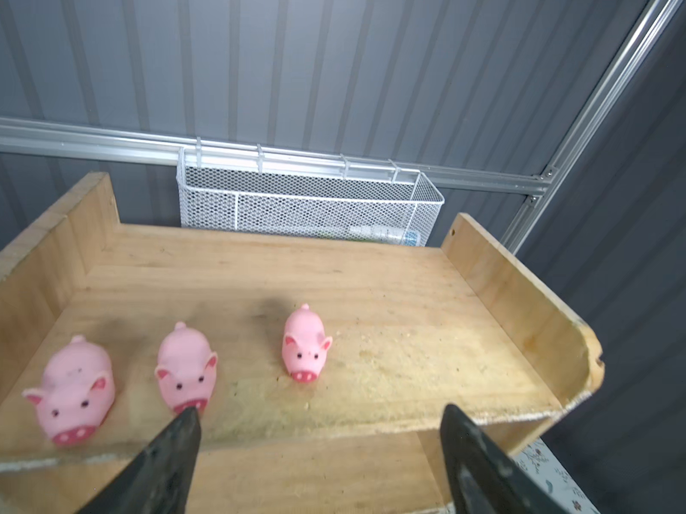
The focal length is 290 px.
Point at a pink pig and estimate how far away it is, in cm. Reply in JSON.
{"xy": [72, 400], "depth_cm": 14.1}
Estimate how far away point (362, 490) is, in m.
0.344
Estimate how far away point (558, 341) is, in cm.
23.3
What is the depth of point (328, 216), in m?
0.399
